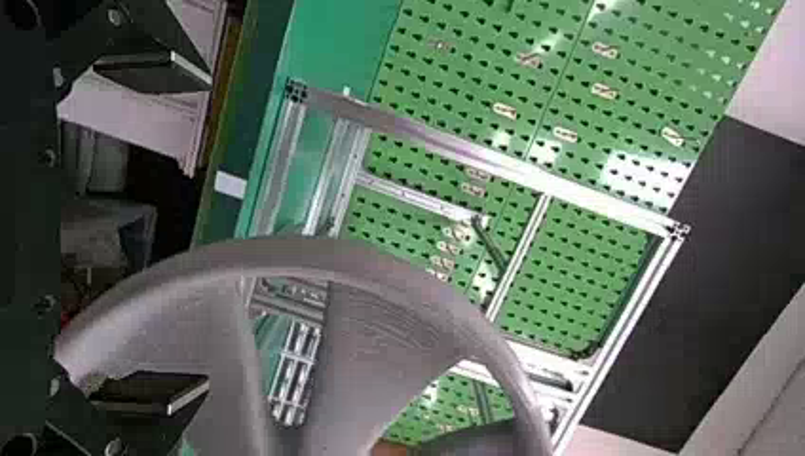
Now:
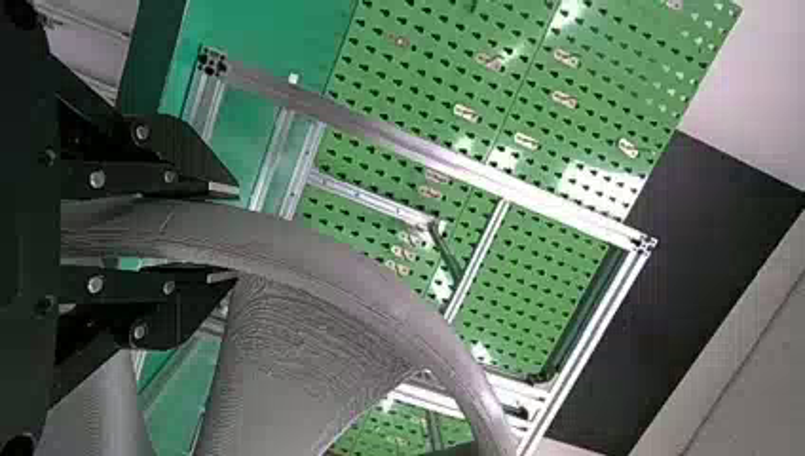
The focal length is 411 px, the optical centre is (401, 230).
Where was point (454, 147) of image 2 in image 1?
[494, 144]
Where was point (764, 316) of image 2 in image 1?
out of view
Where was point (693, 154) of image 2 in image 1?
[744, 139]
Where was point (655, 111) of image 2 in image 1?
[700, 97]
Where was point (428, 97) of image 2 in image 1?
[467, 97]
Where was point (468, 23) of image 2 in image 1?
[504, 23]
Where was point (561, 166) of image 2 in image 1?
[601, 157]
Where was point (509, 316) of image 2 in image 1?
[553, 306]
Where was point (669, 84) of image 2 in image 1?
[714, 69]
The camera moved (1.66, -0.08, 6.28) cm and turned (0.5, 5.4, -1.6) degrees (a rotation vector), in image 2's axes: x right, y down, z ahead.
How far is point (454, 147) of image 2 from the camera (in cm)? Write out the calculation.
Match in image 1: (494, 144)
Lens distortion: small
With the camera's turn undone = (494, 144) rotated by (-0.5, -5.4, 1.6) degrees = (456, 151)
Disparity in y = 151 - 147 = 4 px, too small to triangulate
Depth by eye ~ 119.3 cm
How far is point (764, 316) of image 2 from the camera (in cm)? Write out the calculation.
Match in image 1: out of view, so can't triangulate
Depth by eye ~ 151.7 cm
